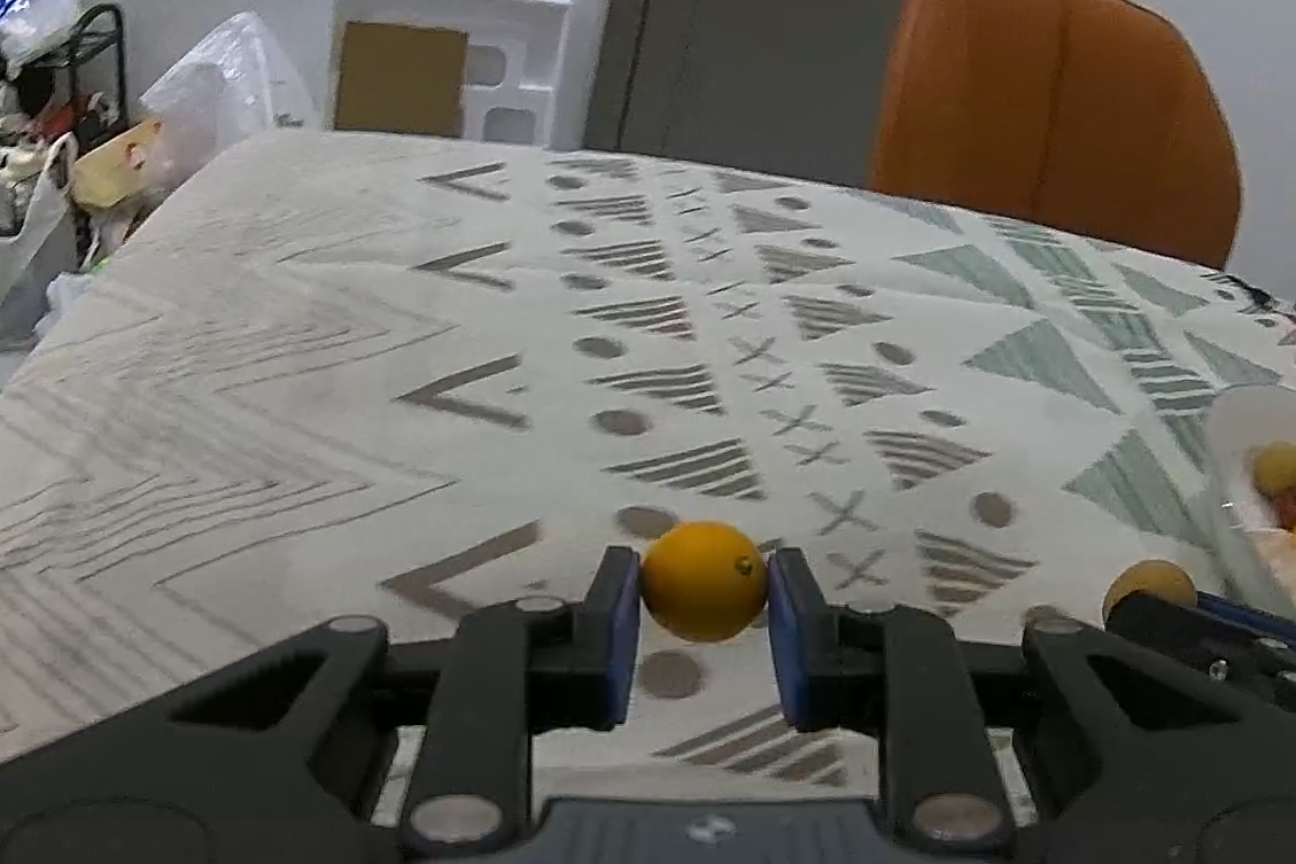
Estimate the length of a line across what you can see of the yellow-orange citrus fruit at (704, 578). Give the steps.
Real span ≈ 2.1 cm
Edge pixels: (704, 521), (704, 644)
Apparent span = 644 - 521 = 123 px
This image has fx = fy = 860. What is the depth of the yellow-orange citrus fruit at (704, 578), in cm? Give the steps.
Depth = focal length × real span / apparent span = 860 × 2.1 / 123 = 14.7 cm
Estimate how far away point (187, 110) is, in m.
1.243
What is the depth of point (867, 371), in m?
0.335
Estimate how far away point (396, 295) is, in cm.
31.3
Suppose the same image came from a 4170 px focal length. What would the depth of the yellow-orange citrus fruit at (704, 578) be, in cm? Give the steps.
Depth = focal length × real span / apparent span = 4170 × 2.1 / 123 = 71.2 cm
